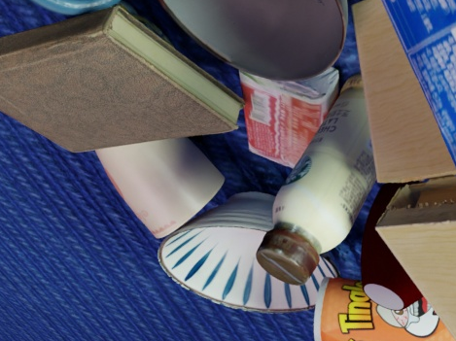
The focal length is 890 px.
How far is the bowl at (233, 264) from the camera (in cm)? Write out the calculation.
Opposite edges: (212, 208), (303, 310)
Real size ≈ 13.3 cm
Size in pixels = sqrt((303 - 212)^2 + (310 - 208)^2) = 137 px
Distance = focal length * real size / size in pixels = 890 * 13.3 / 137 = 86.4 cm
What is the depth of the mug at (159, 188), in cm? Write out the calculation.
Opposite edges: (100, 148), (168, 235)
Real size ≈ 10.4 cm
Size in pixels = sqrt((168 - 100)^2 + (235 - 148)^2) = 110 px
Distance = focal length * real size / size in pixels = 890 * 10.4 / 110 = 84.1 cm
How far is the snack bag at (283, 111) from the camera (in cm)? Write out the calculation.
Opposite edges: (239, 77), (340, 77)
Real size ≈ 8.1 cm
Size in pixels = 340 - 239 = 101 px
Distance = focal length * real size / size in pixels = 890 * 8.1 / 101 = 71.4 cm
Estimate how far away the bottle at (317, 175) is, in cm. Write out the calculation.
Opposite edges: (364, 92), (258, 262)
Real size ≈ 14.2 cm
Size in pixels = sqrt((364 - 258)^2 + (262 - 92)^2) = 200 px
Distance = focal length * real size / size in pixels = 890 * 14.2 / 200 = 63.2 cm
